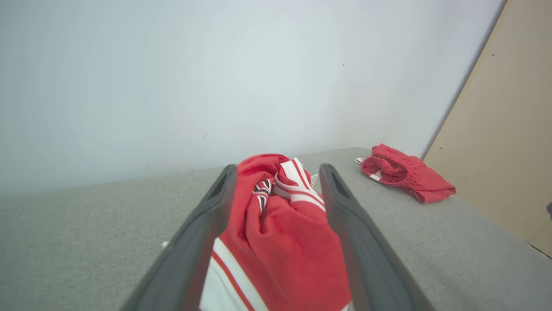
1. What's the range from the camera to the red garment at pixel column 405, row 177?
Approx. 39.8 cm
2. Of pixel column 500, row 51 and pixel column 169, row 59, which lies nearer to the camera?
Pixel column 169, row 59
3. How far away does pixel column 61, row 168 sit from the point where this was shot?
Approx. 37.4 cm
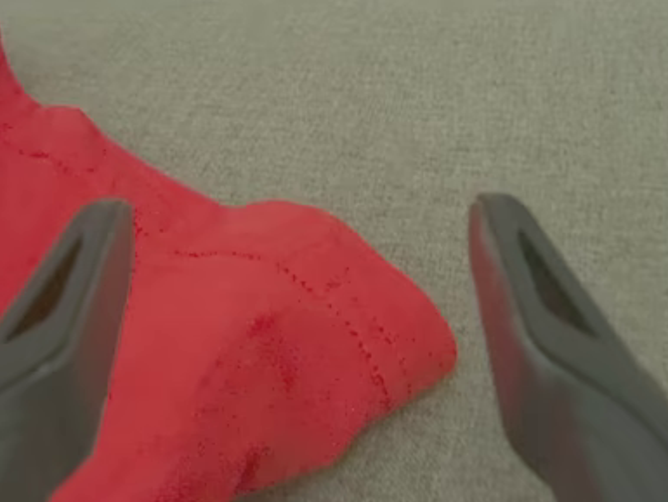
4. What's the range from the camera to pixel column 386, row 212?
Approx. 21.9 cm
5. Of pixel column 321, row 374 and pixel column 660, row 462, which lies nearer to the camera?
Pixel column 660, row 462
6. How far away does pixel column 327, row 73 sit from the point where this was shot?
Approx. 27.3 cm
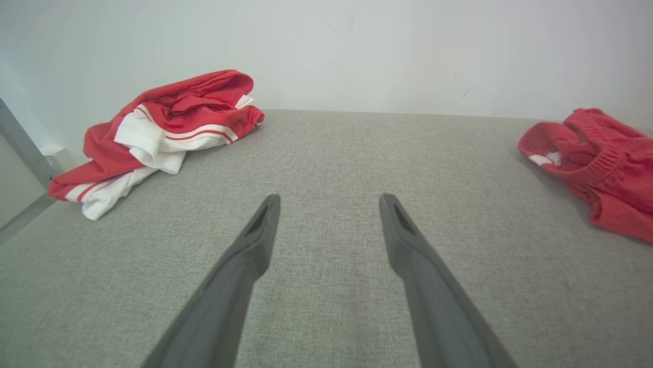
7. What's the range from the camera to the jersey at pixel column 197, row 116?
Approx. 30.5 cm
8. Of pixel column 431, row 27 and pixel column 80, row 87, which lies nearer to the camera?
Pixel column 431, row 27
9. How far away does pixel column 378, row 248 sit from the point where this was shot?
Approx. 19.3 cm
